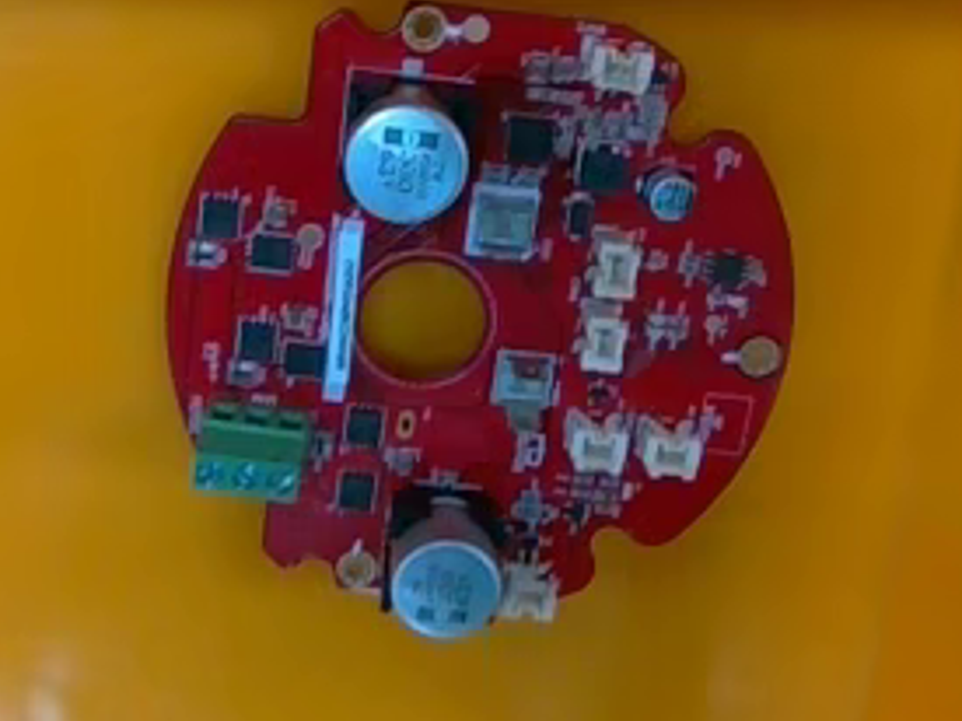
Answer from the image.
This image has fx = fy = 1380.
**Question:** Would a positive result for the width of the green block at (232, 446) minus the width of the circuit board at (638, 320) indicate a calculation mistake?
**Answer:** yes

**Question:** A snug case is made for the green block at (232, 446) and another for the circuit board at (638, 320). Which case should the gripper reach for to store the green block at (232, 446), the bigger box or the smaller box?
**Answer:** the smaller box

